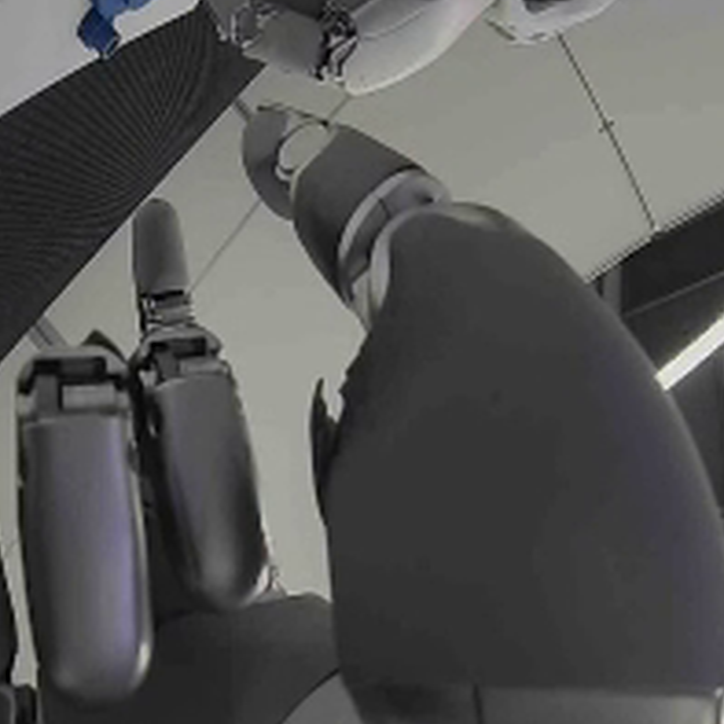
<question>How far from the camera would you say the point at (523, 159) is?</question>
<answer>139.6 centimetres</answer>
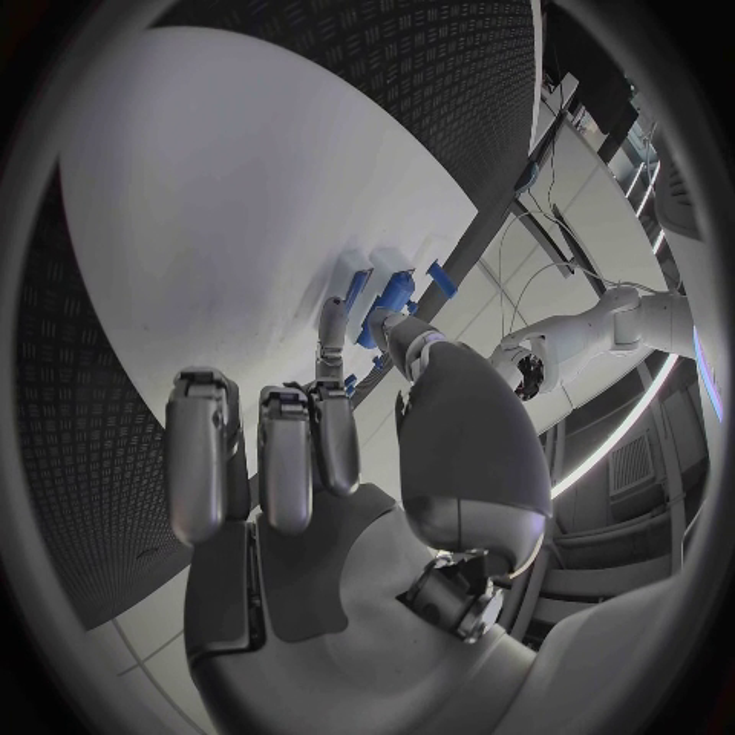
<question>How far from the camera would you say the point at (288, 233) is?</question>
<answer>7.3 centimetres</answer>
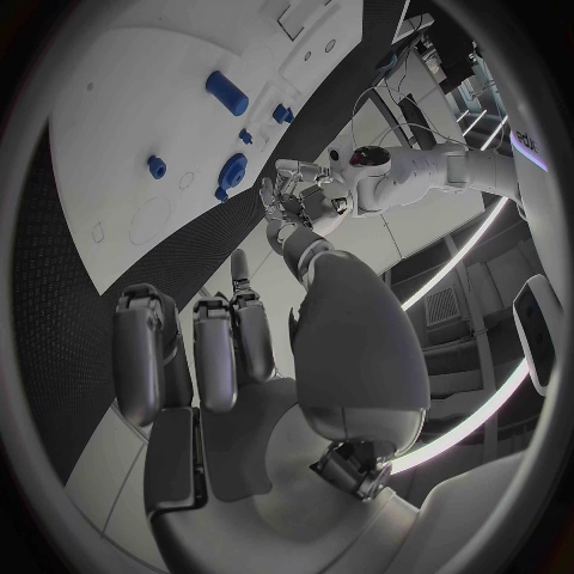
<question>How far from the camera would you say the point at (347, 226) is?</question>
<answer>131.6 centimetres</answer>
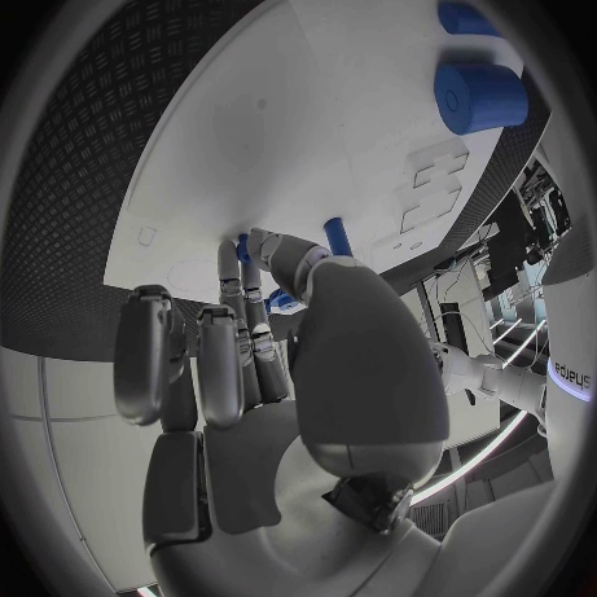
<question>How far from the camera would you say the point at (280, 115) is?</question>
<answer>6.9 centimetres</answer>
